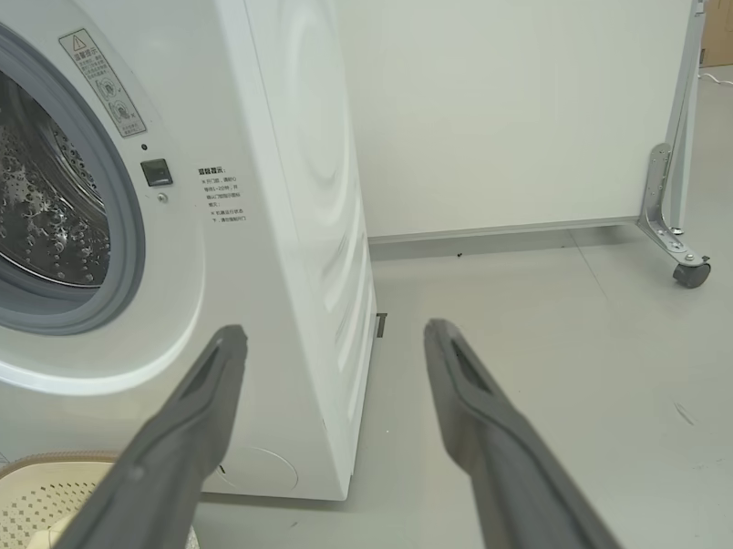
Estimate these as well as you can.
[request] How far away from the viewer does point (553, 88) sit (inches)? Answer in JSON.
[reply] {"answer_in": 33.9}
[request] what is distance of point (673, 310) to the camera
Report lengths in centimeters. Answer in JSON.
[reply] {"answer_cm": 82.4}
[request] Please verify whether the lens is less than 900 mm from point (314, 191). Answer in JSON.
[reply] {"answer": true}
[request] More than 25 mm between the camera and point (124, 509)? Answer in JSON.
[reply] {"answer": true}
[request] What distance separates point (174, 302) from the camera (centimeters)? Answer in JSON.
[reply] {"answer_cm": 43.1}
